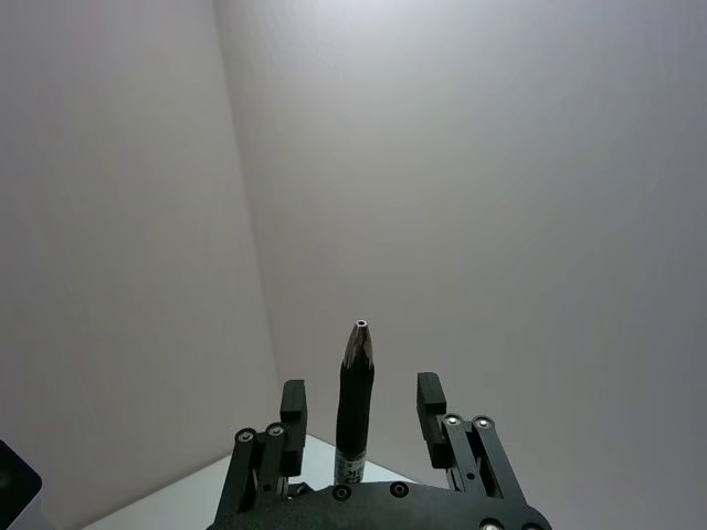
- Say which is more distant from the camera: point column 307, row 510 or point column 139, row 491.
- Point column 139, row 491.
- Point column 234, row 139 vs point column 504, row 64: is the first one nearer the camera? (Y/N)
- N.
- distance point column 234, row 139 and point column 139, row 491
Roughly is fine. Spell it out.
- Sixty-eight centimetres.
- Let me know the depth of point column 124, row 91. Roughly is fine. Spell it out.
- Seventy-two centimetres.
